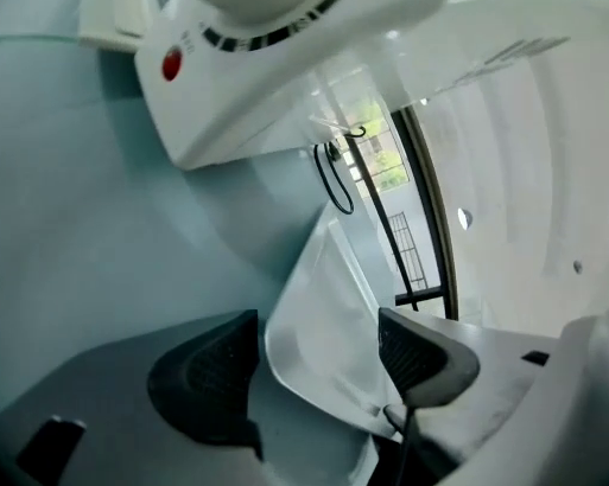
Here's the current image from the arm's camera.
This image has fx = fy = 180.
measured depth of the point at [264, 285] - 12.7cm.
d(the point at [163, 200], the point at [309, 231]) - 14.3cm.
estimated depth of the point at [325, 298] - 18.8cm.
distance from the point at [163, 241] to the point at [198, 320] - 4.3cm.
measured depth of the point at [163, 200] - 8.0cm.
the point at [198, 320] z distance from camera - 8.4cm.
